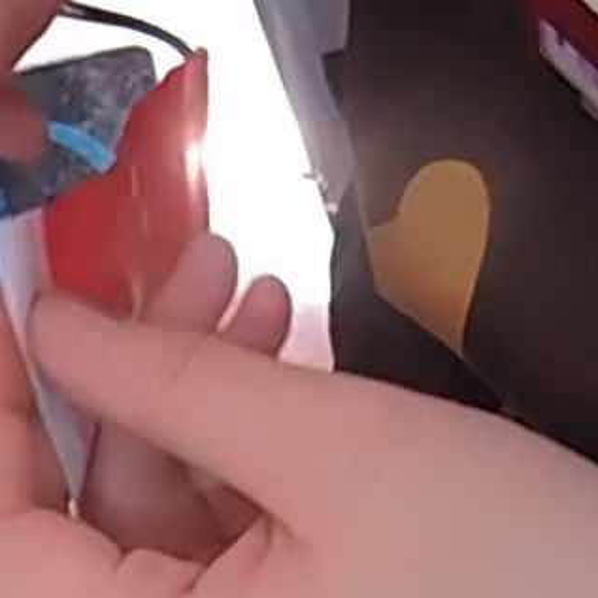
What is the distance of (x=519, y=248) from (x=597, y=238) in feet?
0.056

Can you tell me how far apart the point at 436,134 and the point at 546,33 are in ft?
0.152

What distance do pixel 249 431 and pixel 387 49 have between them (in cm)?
14.3

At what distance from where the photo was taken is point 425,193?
0.266 m

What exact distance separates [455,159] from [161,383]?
111mm

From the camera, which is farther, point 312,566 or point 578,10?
point 578,10

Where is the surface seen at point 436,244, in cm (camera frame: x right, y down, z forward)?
(2.9, -1.2, 25.5)

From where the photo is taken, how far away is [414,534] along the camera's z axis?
16.0 centimetres

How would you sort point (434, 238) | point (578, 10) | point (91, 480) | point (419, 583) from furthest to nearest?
1. point (434, 238)
2. point (578, 10)
3. point (91, 480)
4. point (419, 583)

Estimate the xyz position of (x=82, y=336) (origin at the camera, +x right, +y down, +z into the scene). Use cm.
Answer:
(-3.2, 0.6, 18.3)

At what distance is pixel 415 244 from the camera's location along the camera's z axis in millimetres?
262

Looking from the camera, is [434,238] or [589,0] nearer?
[589,0]

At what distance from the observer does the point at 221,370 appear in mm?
175

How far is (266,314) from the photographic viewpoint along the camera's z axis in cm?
20.1

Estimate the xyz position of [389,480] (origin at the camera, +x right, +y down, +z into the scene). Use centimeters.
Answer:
(1.2, 2.5, 16.3)

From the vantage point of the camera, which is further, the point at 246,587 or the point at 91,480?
the point at 91,480

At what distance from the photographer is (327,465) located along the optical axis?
16.6 cm

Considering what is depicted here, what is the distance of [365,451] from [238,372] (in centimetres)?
2.3

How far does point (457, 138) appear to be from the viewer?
0.873ft

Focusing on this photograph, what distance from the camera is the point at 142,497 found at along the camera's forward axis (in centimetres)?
19.6

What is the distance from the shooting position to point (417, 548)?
0.160m

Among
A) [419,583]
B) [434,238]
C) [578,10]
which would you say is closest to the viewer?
[419,583]
